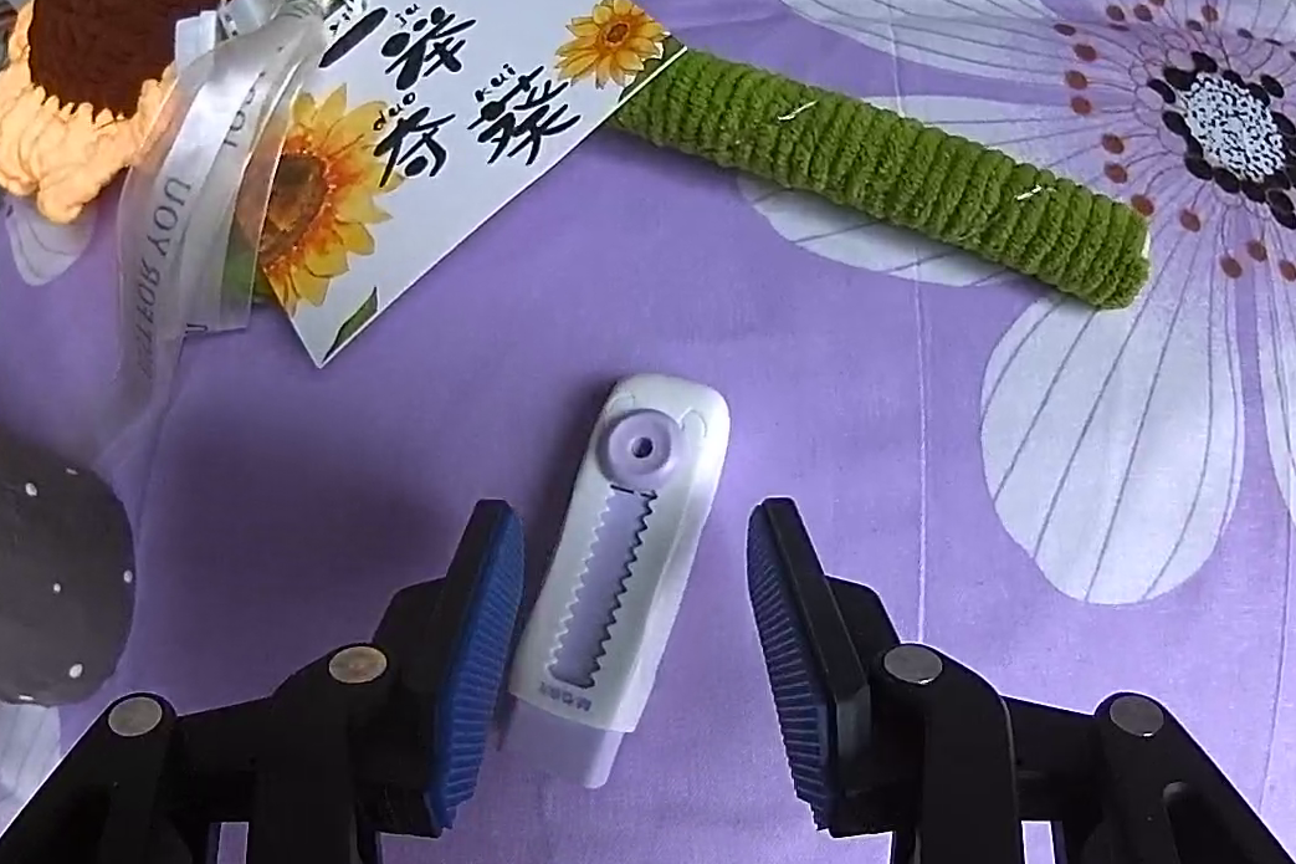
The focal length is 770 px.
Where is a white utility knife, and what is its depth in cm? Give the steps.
Location: (628, 567)
Endpoints: (553, 551), (682, 599)
Apparent size = sqrt((682 - 553)^2 + (599 - 551)^2) = 138 px
Actual size: about 2.5 cm
Depth = focal length * actual size / apparent size = 770 * 2.5 / 138 = 13.9 cm
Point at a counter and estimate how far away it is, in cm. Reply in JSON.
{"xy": [895, 343], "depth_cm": 15.4}
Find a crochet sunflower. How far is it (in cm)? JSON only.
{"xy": [149, 20], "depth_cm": 20.2}
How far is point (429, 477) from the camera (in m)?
0.164
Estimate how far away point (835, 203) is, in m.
0.172
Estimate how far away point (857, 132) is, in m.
0.151
